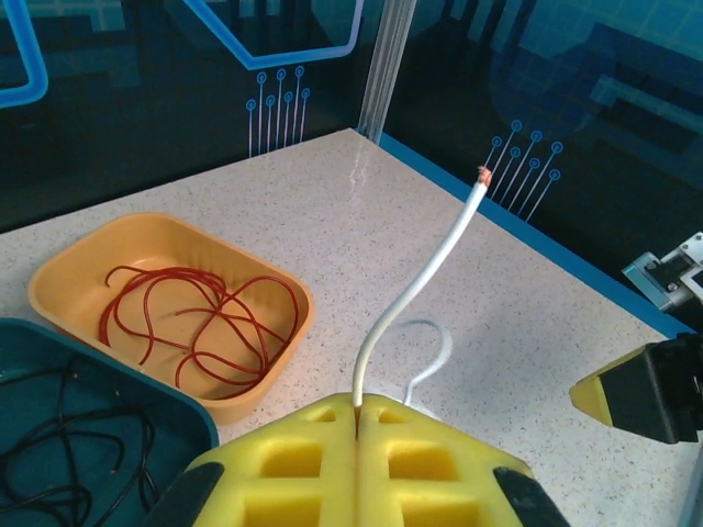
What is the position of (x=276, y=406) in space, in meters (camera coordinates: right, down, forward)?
(-0.072, 0.138, 0.409)

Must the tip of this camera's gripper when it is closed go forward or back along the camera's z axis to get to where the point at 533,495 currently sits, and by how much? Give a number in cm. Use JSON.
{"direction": "back", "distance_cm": 3.7}

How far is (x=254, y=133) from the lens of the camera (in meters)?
0.689

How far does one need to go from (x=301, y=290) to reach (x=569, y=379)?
0.332m

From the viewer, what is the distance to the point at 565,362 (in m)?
0.516

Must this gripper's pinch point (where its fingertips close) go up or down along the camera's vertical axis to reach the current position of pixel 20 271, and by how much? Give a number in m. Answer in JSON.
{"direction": "up", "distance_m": 0.025}

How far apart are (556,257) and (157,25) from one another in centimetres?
64.0

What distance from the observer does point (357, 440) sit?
7.1 centimetres

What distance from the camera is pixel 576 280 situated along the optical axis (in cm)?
63.6

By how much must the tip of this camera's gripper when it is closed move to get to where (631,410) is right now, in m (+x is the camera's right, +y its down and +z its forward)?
(0.188, 0.065, 0.193)

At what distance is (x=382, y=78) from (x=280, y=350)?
57.7 centimetres

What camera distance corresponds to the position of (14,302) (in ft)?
1.423

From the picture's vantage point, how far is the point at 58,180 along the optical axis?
1.675 feet

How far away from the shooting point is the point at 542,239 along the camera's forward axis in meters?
0.707

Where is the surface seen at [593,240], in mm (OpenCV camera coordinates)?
(382, -35, 670)

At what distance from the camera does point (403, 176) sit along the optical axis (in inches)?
29.63

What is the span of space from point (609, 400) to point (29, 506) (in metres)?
0.425

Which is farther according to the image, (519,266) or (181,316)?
(519,266)

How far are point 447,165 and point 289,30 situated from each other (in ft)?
1.192

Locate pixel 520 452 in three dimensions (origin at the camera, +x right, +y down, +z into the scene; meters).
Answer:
(0.167, 0.189, 0.421)

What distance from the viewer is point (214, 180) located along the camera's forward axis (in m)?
0.642

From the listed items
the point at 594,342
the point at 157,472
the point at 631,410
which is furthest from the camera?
the point at 594,342

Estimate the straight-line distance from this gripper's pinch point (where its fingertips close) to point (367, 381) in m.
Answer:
0.366

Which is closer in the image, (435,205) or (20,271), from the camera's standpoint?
(20,271)

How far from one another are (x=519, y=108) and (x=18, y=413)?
729 mm

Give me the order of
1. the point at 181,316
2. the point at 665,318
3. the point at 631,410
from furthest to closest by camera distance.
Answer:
1. the point at 665,318
2. the point at 181,316
3. the point at 631,410

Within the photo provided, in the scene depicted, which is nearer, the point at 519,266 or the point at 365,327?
the point at 365,327
